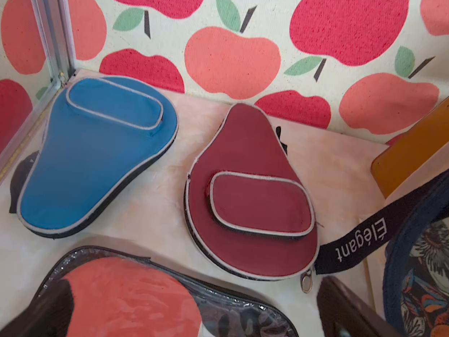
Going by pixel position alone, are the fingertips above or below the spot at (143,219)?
below
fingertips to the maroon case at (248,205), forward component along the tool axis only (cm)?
19.2 cm
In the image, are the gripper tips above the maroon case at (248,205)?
no
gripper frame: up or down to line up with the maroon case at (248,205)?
down
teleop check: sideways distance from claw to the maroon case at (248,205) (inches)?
2.9 in to the right
